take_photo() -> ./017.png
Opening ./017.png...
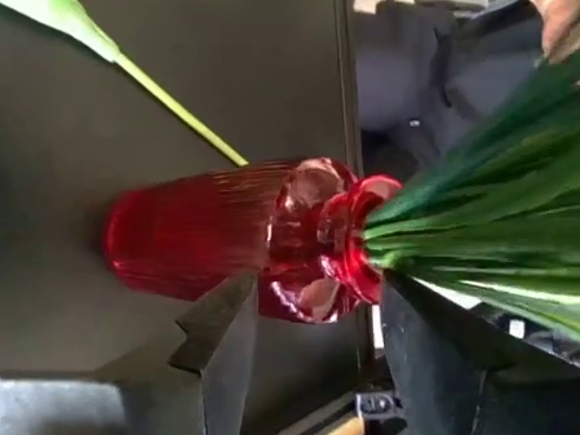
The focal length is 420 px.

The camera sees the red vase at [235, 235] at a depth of 13.1 cm.
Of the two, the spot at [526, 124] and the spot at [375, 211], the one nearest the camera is the spot at [526, 124].
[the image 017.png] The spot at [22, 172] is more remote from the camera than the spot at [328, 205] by 4.4 cm.
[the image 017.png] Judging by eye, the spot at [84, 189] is 18.3 cm from the camera.
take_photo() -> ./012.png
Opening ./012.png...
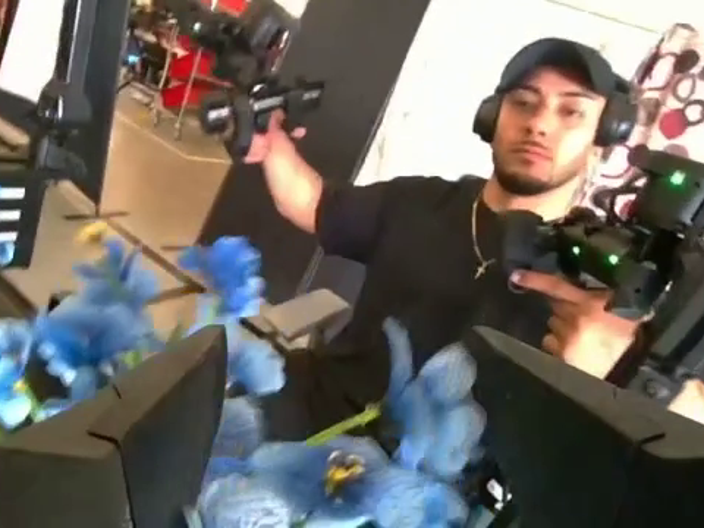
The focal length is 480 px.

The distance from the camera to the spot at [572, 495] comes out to 7.4 cm.
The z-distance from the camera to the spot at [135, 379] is 7.2 cm.
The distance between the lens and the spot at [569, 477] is 7.4 cm.
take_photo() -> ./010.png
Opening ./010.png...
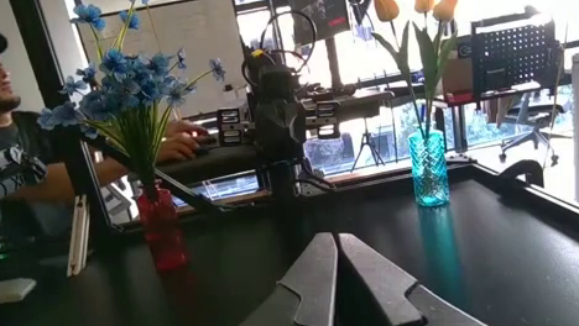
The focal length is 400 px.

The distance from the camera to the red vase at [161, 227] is 59.8 cm.
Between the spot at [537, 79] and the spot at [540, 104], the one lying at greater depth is the spot at [540, 104].
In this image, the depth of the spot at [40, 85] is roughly 69.3 cm.
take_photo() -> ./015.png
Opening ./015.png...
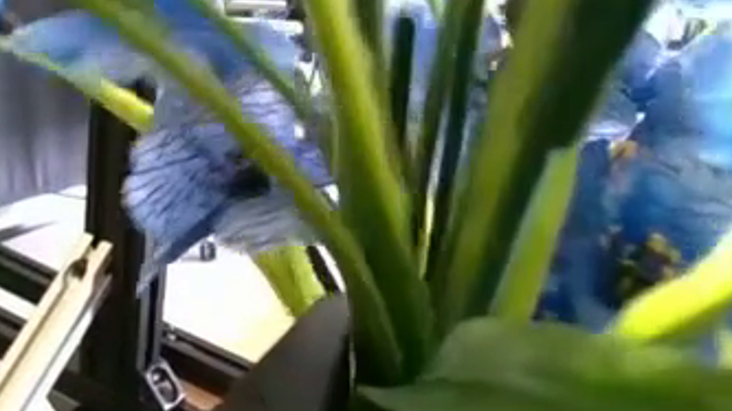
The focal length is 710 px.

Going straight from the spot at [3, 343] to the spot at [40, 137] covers 220.1 cm.
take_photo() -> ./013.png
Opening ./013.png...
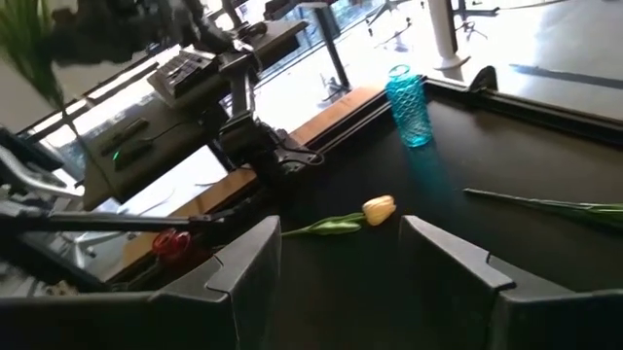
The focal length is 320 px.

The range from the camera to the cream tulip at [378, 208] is 44.7 cm.
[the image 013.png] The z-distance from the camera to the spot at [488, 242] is 37.1 cm.
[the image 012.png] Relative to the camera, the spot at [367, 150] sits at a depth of 205.3 cm.
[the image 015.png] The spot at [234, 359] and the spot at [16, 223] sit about 216.0 cm from each other.
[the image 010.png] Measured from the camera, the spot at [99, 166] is 77.9 cm away.
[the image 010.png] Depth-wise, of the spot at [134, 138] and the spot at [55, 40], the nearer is the spot at [134, 138].
